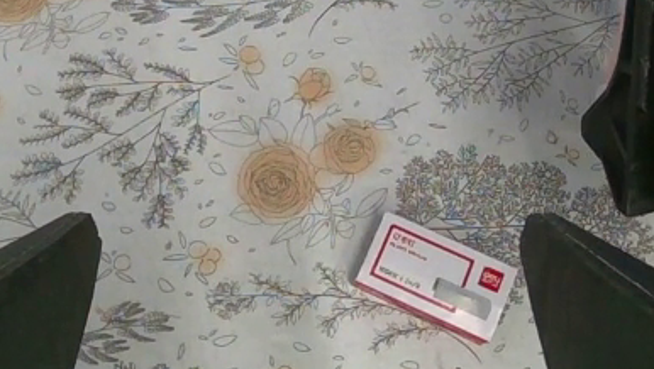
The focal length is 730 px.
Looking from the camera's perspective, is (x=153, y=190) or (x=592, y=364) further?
(x=153, y=190)

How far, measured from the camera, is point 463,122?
1.254ft

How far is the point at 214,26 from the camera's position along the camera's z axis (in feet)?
1.284

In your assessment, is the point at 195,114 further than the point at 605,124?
Yes

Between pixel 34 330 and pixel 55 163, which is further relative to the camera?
pixel 55 163

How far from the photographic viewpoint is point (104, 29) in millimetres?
388

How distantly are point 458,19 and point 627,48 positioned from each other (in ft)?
0.400

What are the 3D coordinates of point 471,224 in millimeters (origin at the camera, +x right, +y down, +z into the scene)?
(73, 19, 368)

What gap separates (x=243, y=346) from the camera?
34.9 cm

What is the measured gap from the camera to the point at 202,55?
38.6 centimetres

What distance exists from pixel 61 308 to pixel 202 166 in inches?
9.65

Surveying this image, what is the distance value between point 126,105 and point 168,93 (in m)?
0.023

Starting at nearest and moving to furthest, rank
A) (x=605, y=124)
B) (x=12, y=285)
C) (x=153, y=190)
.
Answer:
(x=12, y=285) → (x=605, y=124) → (x=153, y=190)

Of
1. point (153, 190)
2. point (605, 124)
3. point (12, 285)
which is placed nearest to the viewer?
point (12, 285)

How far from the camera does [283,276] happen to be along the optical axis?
35.8 centimetres

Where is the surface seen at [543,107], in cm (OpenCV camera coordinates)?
(11.5, -4.1, 38.6)

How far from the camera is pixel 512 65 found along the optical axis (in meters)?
0.392

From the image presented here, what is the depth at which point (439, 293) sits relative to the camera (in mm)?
343

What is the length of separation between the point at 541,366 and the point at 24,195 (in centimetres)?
26.5

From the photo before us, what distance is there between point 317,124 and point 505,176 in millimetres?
100

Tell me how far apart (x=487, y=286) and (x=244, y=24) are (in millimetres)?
186

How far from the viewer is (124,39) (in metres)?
0.387

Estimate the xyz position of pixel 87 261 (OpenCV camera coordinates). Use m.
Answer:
(-0.046, 0.015, 0.142)
